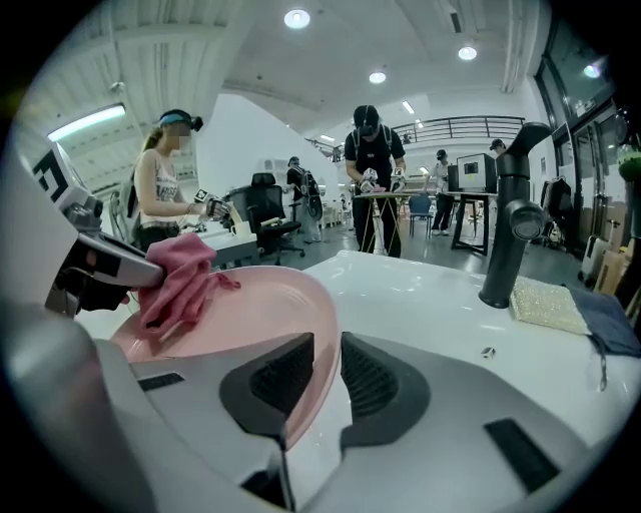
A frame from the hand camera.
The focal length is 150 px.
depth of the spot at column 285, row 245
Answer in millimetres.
2179 millimetres.

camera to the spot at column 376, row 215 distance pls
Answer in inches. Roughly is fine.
52 inches.

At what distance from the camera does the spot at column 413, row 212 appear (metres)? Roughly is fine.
2.20 metres.

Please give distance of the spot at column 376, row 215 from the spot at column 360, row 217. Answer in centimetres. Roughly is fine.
15 centimetres.

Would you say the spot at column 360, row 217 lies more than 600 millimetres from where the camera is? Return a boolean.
True

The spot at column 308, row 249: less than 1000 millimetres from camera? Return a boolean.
False

